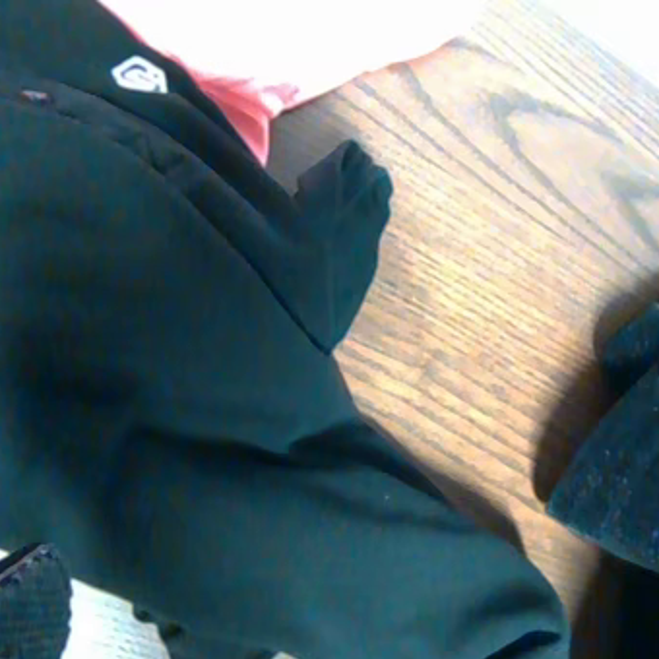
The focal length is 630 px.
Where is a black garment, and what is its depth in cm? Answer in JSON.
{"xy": [47, 299], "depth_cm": 20.5}
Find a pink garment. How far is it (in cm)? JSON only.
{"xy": [270, 51], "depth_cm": 33.0}
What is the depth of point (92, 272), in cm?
20.8
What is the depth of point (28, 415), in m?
0.202
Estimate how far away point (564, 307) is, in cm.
40.2
